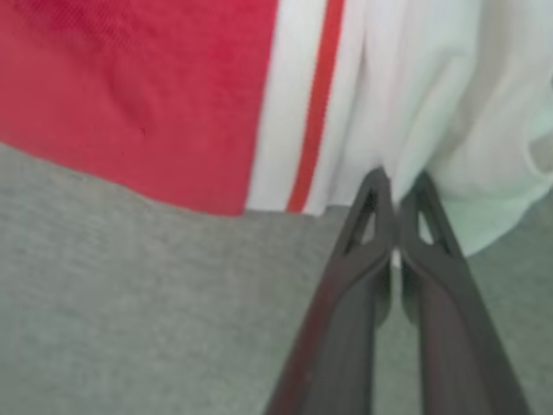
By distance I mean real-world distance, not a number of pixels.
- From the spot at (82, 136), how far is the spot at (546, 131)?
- ~91 mm
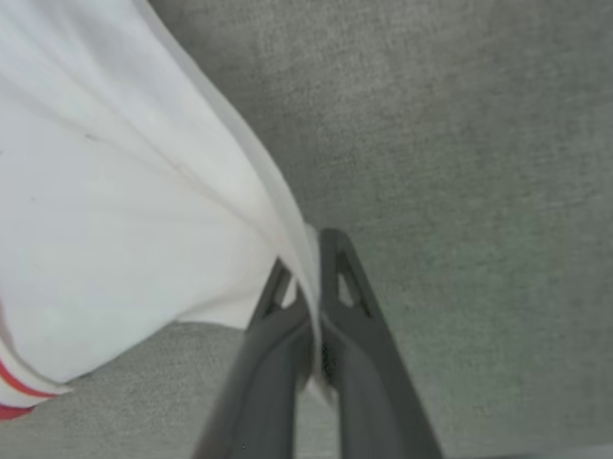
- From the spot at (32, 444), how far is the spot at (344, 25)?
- ~186 mm
